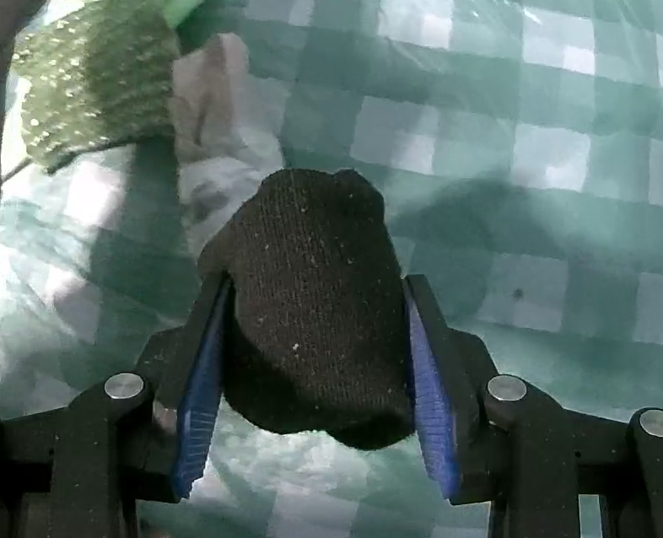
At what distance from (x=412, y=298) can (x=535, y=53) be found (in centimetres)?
16.5

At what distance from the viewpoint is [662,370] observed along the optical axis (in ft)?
0.63

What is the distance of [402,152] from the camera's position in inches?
8.67

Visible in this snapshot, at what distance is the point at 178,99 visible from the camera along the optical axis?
7.64 inches

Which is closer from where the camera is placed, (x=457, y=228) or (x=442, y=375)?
(x=442, y=375)

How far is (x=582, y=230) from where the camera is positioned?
0.20 m

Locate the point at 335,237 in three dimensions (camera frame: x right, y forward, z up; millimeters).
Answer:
(1, 104, 6)

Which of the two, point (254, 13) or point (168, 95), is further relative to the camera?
point (254, 13)

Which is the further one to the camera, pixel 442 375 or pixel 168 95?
pixel 168 95

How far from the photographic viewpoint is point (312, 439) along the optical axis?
220 millimetres

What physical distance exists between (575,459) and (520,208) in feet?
0.53

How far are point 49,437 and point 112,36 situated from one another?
0.670ft

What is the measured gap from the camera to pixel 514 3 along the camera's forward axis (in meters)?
0.21

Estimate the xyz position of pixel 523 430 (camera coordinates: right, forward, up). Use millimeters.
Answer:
(28, 70, -25)

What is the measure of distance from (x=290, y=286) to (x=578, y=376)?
157 mm

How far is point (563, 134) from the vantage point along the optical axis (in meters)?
0.21

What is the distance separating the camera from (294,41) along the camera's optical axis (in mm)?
232

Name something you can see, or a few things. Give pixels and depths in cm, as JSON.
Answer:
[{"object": "green checked cloth", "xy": [547, 35], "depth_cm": 20.9}, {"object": "green knit", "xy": [100, 86], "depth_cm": 22.0}]
